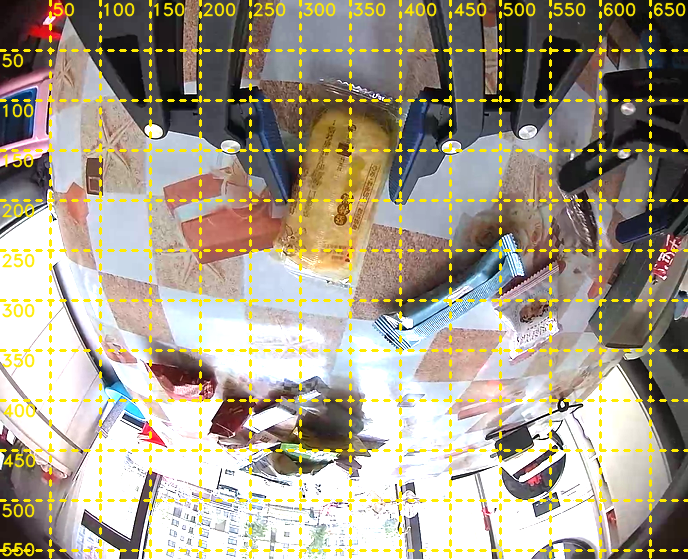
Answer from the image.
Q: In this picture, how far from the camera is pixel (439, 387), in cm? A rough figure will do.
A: Around 21 centimeters.
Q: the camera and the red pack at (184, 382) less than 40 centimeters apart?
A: yes
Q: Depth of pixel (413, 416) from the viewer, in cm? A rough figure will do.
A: 23 centimeters from the camera.
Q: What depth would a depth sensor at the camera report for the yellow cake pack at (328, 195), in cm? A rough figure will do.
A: About 11 centimeters.
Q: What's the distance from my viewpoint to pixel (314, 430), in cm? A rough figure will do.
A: That's 23 centimeters.
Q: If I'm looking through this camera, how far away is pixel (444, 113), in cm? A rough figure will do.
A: Pixel (444, 113) sits about 6 centimeters away.
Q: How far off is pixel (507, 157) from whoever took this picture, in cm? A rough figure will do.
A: About 11 centimeters.
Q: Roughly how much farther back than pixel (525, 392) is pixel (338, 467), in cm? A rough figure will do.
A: Just about 6 centimeters.
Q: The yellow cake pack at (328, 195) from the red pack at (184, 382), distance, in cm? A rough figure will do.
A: They're about 20 centimeters apart.
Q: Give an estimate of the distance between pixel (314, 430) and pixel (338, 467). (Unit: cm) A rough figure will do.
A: Looks like 14 centimeters.
